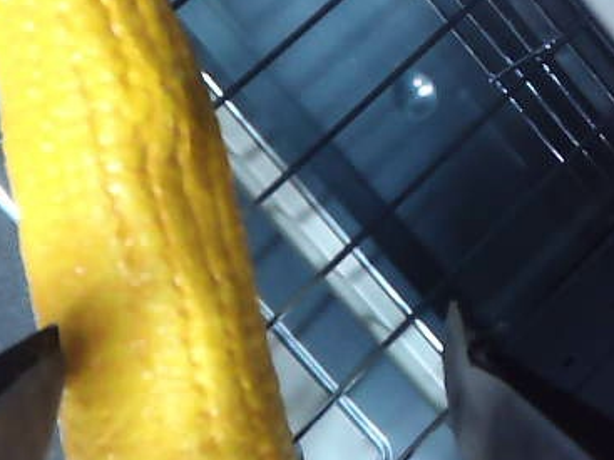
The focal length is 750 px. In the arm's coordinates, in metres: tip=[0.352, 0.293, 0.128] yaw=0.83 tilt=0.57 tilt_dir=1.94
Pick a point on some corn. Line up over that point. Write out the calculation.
Corn: pixel (138, 308)
Where the gripper would land: (159, 327)
Offset right in the picture: about -0.023 m
Offset up in the picture: about 0.007 m
Picture right, in the arm's axes = (cos(yaw), sin(yaw)) = (cos(0.83), sin(0.83)) = (0.675, 0.738)
Picture up, in the arm's axes = (-sin(yaw), cos(yaw)) = (-0.738, 0.675)
Move = offset right * picture right + offset up * picture up = -0.023 * (0.675, 0.738) + 0.007 * (-0.738, 0.675) = (-0.021, -0.012) m
Goal = tip + move = (0.352, 0.293) + (-0.021, -0.012) = (0.331, 0.281) m
Length of the move = sqrt((-0.021)^2 + (-0.012)^2) = 0.024 m
Lined up before the move (within 0.02 m)? 0.024 >= 0.02, so no
